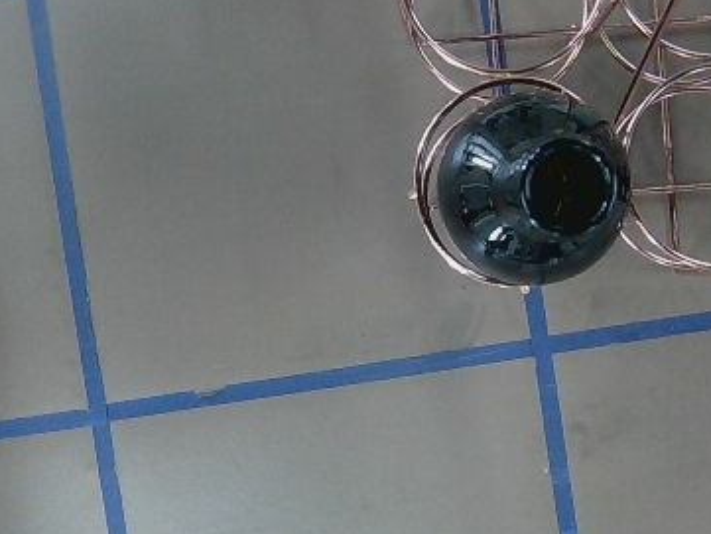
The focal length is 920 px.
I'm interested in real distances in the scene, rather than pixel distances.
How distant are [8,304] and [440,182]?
11.47 inches

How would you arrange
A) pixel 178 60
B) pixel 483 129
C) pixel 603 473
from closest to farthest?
pixel 483 129
pixel 603 473
pixel 178 60

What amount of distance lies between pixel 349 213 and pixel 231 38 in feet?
0.37

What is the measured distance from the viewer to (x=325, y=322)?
0.50 meters

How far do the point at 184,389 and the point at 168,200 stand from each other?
10.3 centimetres

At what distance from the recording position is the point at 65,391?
0.52 m

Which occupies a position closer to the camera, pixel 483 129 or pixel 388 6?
pixel 483 129

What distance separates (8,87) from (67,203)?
7.0 cm

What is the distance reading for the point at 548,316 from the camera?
1.590 ft

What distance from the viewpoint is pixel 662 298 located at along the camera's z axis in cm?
47.7

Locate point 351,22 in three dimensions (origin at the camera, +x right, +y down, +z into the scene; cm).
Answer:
(-0.2, -13.1, 50.0)

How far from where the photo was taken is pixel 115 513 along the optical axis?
1.688 feet

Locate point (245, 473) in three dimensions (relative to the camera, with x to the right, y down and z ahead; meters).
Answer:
(-0.060, 0.113, 0.506)

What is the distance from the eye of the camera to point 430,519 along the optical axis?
0.49m

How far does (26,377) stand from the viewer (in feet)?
1.71

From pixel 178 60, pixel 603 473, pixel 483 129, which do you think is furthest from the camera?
pixel 178 60

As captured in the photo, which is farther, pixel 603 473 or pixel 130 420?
pixel 130 420

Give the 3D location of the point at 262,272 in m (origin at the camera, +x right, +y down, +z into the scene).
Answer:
(-0.050, 0.003, 0.505)

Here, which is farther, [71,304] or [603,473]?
[71,304]

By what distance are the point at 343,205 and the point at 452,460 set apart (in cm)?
15.0

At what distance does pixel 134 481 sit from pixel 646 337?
0.29 metres

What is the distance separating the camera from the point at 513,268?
1.083 ft

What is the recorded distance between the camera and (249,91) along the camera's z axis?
50.7 centimetres
